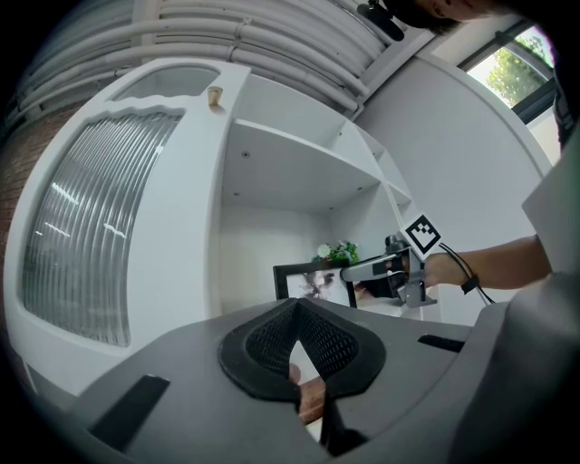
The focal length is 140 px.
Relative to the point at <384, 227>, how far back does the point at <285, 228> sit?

about 9.0cm

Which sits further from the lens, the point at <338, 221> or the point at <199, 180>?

the point at <338, 221>

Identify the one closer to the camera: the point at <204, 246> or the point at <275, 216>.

the point at <204, 246>

